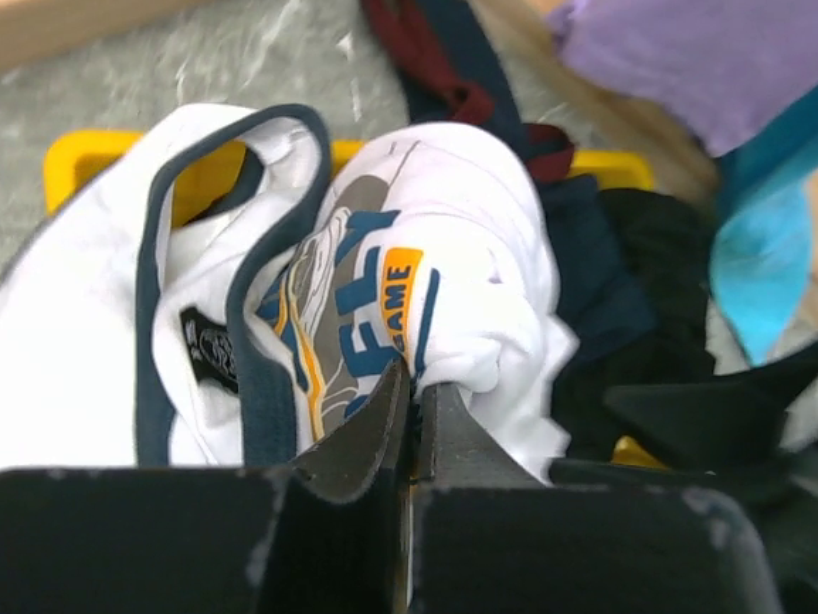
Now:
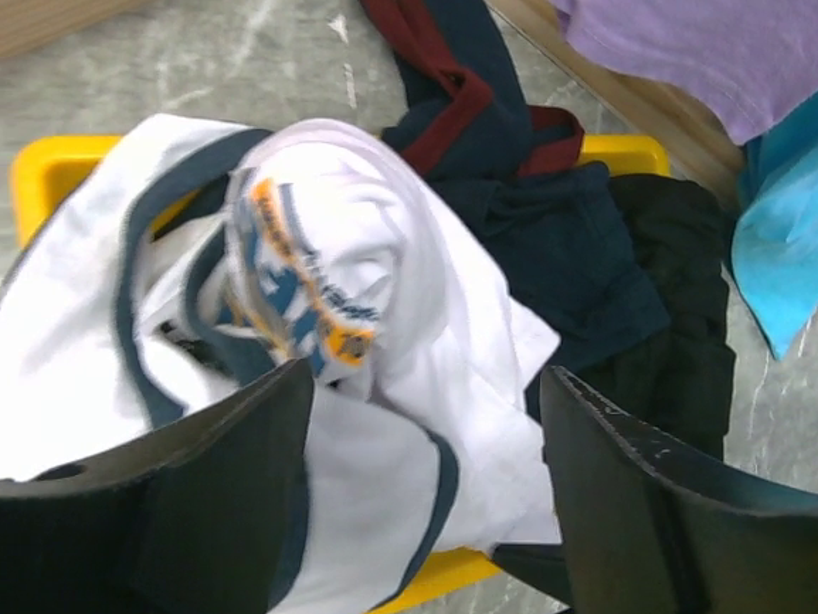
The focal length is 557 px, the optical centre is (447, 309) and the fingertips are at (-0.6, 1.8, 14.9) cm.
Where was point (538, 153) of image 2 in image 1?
[531, 165]
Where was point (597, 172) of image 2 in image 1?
[587, 184]
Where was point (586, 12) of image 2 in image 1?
[581, 33]
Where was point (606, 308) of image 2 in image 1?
[597, 309]
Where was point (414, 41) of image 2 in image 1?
[419, 60]
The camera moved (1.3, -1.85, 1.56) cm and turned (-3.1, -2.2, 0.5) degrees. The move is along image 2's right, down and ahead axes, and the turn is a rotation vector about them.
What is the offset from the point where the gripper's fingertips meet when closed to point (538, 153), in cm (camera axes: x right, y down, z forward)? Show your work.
Match in image 1: (531, 165)
Lens distortion: small
Without the rotation = (531, 165) rotated by (3.1, 2.2, -0.5) degrees = (553, 130)
Shift in y = 130 - 153 = -23 px
Pixels from centre = 130 - 309 = -179 px
Depth = (focal length * move down - pixels from centre * move ahead) / shift = (557 * (-1.85) - (-179) * 1.56) / (-23) = (-1030.45 - (-279.24)) / (-23) = -751.21 / (-23) = 32.7 cm
Right of the camera = (x - centre x) * depth / focal length = (538 - 447) * 32.7 / 557 = 5.3 cm
Down from the camera = (y - centre y) * depth / focal length = (153 - 309) * 32.7 / 557 = -9.2 cm
Offset = (right, down, depth) - fingertips = (5.3, -9.2, 32.7) - (-0.6, 1.8, 14.9) = (5.9, -11.0, 17.8) cm
Between the fingers? no
